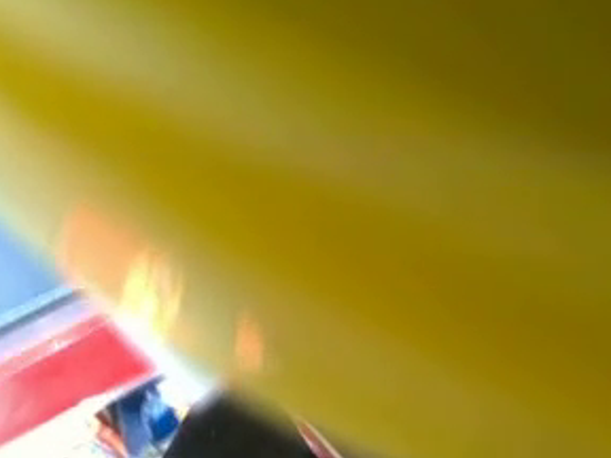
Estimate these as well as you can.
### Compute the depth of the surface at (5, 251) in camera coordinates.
Around 27.7 centimeters.

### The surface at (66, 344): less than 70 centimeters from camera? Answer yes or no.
Yes.

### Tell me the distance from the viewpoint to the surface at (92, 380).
Around 28.2 centimeters.

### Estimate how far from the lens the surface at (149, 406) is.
Around 49.8 centimeters.

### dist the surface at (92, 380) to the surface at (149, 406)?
Around 22.7 centimeters.

